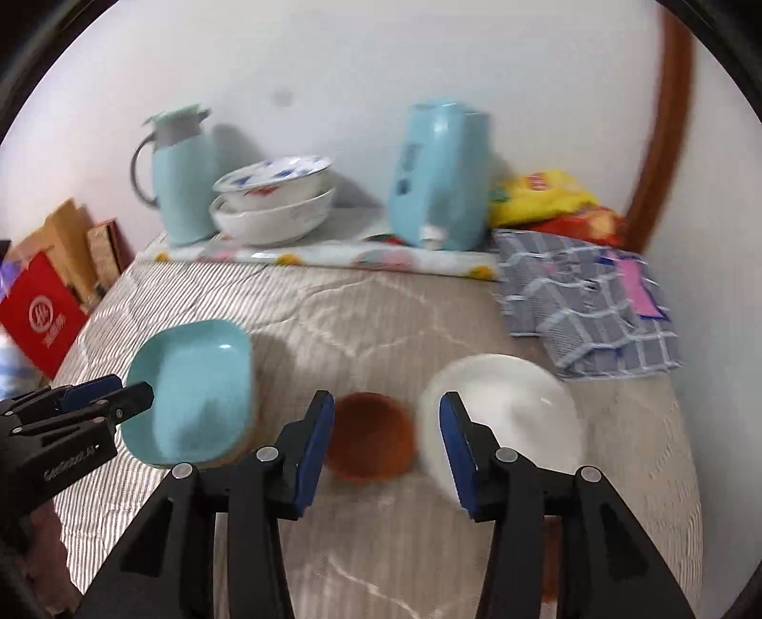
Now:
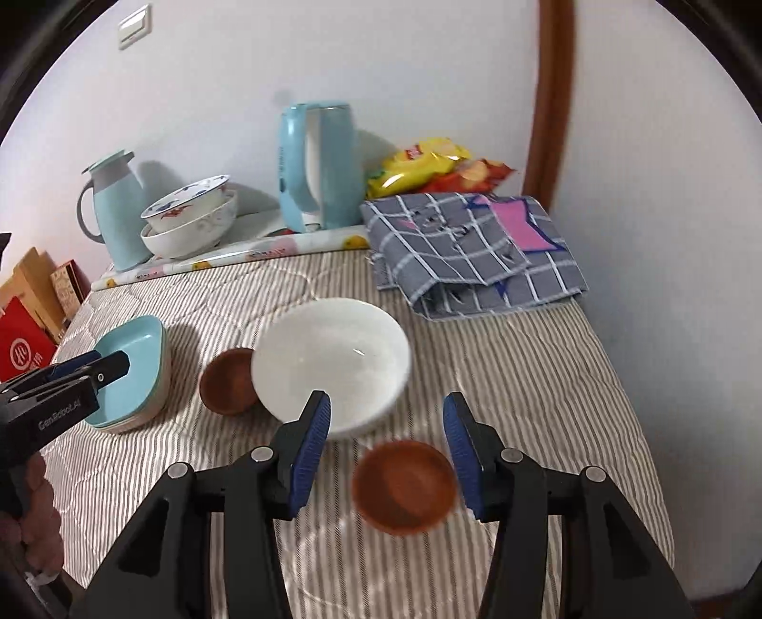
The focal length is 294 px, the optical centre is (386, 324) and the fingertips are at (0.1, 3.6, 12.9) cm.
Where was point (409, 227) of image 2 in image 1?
[549, 273]
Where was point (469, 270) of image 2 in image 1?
[597, 330]
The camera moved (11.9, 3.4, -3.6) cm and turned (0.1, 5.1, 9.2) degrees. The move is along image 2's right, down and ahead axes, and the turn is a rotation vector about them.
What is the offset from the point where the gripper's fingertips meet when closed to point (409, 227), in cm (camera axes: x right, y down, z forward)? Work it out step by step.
In image 1: (549, 273)
Lens distortion: too large to triangulate
Depth by eye ≈ 34.6 cm
Right of the camera ≈ 2.7 cm
Down from the camera ≈ -11.9 cm
From the fingertips = (right, down, depth) − fingertips = (2.7, -11.9, 34.6) − (0.1, 3.6, 12.9) = (2.6, -15.5, 21.7) cm
Between the fingers? no
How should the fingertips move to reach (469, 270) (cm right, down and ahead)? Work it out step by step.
In image 1: (597, 330)
Lens distortion: too large to triangulate
Depth by eye ≈ 32.8 cm
Right of the camera ≈ 9.6 cm
Down from the camera ≈ -6.3 cm
From the fingertips = (right, down, depth) − fingertips = (9.6, -6.3, 32.8) − (0.1, 3.6, 12.9) = (9.5, -9.9, 19.9) cm
Between the fingers? no
